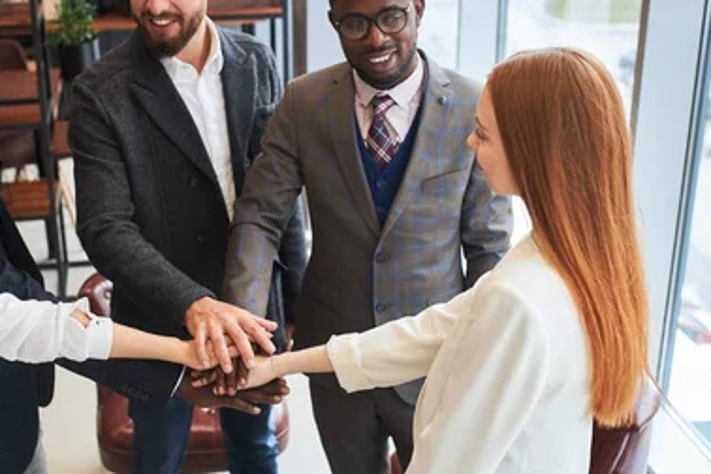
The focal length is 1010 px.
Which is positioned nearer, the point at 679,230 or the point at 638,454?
the point at 638,454

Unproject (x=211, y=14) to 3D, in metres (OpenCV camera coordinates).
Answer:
(-0.65, -1.00, 4.49)

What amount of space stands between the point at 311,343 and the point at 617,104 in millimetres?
1081

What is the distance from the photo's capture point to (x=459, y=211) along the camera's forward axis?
2.19 metres

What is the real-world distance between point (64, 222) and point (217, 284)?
3.23 m

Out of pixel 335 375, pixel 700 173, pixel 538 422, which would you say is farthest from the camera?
pixel 700 173

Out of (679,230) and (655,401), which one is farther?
(679,230)

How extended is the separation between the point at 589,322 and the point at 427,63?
0.86 meters

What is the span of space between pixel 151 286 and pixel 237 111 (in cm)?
47

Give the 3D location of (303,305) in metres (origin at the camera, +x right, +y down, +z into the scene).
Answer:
(-0.12, 0.16, 2.35)

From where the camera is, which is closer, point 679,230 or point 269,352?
point 269,352

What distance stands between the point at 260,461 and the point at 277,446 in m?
0.19

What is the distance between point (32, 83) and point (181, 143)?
2727 mm

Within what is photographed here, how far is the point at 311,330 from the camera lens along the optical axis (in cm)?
234

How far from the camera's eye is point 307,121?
2158mm

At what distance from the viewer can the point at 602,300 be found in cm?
151

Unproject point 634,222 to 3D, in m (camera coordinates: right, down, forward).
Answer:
(0.42, -0.02, 1.56)

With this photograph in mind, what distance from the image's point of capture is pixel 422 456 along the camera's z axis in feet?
5.33

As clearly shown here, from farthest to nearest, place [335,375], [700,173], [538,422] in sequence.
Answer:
[700,173] > [335,375] > [538,422]

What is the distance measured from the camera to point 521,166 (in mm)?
1509

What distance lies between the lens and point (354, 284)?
7.28 feet

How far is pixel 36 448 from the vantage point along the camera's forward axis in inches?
89.0

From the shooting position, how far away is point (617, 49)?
3494 mm
